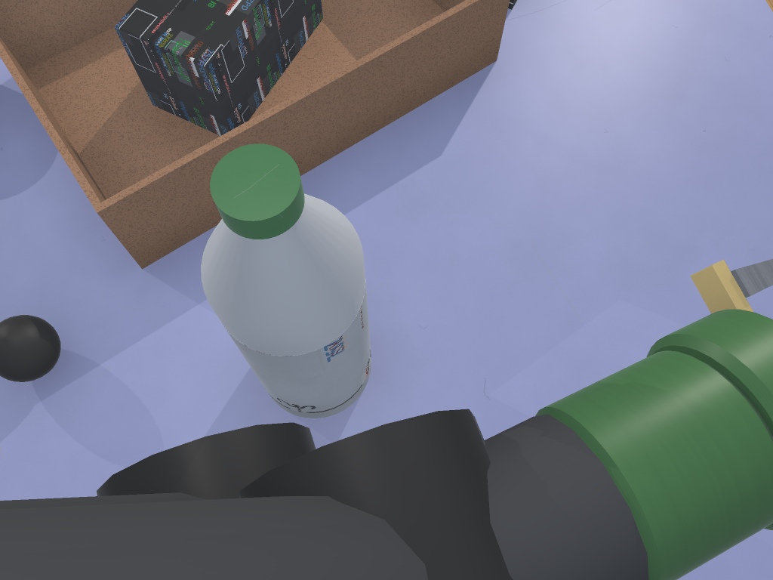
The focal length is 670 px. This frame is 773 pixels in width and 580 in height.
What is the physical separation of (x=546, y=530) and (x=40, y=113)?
1.205 ft

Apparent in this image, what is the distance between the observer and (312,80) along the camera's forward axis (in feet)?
1.636

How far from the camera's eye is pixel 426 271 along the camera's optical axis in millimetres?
441

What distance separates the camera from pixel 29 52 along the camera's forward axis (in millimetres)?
492

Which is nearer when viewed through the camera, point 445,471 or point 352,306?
point 445,471

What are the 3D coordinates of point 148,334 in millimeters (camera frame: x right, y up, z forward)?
(-150, -28, 424)

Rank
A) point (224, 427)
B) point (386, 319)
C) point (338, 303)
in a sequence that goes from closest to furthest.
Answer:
point (338, 303)
point (224, 427)
point (386, 319)

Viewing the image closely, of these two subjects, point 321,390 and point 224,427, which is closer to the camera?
point 321,390

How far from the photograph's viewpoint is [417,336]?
0.424 metres

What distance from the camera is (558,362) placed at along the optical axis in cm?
41.7

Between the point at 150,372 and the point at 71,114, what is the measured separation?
0.209 metres

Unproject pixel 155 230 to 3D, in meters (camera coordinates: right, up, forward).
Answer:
(-0.144, 0.037, 0.418)

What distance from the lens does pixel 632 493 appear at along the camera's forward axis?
0.205 meters

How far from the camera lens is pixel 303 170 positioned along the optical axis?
18.36 inches

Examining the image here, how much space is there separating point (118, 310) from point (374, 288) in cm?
16.4

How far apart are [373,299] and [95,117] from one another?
24.6cm

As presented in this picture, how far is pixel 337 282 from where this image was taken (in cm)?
26.5
